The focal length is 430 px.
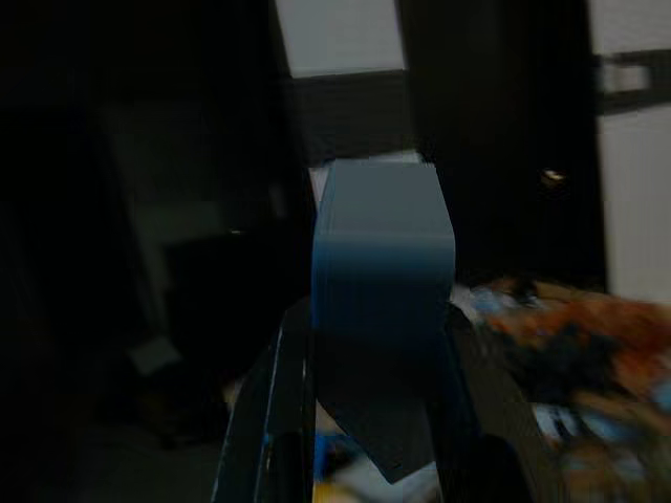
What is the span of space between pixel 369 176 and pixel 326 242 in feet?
0.096

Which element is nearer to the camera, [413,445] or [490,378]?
[490,378]

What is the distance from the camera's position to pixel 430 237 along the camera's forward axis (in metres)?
0.074

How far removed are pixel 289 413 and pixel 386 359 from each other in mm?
26

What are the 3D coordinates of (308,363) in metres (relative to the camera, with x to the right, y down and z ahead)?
(-0.005, 0.021, 0.076)

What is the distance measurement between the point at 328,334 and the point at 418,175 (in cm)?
4.3

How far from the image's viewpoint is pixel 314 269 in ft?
0.255

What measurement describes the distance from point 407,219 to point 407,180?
0.021m

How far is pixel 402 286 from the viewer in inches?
2.97

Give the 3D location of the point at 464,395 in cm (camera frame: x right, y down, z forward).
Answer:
(2.1, 2.5, 7.0)

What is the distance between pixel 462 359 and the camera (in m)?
0.076

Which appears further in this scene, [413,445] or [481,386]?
[413,445]

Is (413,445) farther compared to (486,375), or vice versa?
(413,445)

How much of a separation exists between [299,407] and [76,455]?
1044 millimetres

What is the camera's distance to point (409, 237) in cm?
7.4

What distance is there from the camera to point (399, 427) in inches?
3.82

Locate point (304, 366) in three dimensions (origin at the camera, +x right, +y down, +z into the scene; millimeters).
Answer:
(-6, 21, 75)

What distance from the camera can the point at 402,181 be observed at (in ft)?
0.312

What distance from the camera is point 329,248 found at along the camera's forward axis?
0.243 ft

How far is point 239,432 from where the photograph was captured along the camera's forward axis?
6.8 cm
